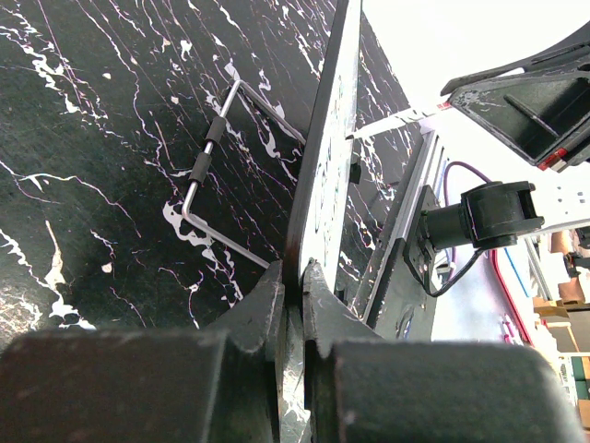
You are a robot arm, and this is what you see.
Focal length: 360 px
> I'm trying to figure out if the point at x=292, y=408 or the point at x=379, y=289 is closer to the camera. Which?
the point at x=292, y=408
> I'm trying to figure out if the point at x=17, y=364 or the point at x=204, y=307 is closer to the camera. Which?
the point at x=17, y=364
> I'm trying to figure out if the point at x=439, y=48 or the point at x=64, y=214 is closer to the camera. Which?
the point at x=64, y=214
